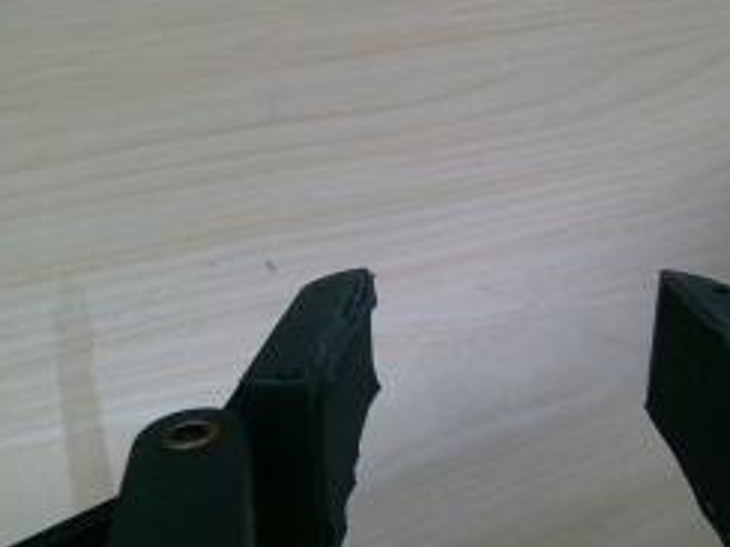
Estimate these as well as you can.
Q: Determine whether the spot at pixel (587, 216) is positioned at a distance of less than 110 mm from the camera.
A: No.
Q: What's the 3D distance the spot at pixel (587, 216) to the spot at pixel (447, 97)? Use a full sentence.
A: In the real scene, the spot at pixel (587, 216) and the spot at pixel (447, 97) are separated by 80 mm, point to point.
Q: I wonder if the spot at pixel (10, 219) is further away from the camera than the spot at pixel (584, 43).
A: No.
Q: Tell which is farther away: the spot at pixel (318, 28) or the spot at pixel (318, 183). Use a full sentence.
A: Depth comparison of the spot at pixel (318, 28) and the spot at pixel (318, 183): the farther is the spot at pixel (318, 28).
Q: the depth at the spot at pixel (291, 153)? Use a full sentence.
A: In camera coordinates, the spot at pixel (291, 153) has a depth of 251 mm.
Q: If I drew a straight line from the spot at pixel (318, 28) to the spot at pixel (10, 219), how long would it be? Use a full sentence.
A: The Euclidean distance from the spot at pixel (318, 28) to the spot at pixel (10, 219) measures 146 mm.
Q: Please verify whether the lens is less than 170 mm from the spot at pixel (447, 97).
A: No.
